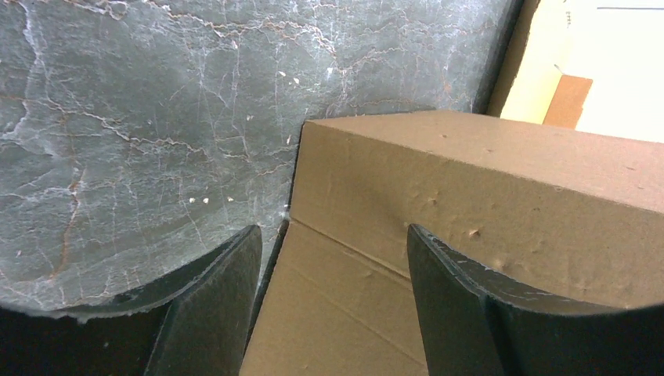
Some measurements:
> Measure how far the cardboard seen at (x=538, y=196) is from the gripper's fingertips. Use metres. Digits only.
0.082
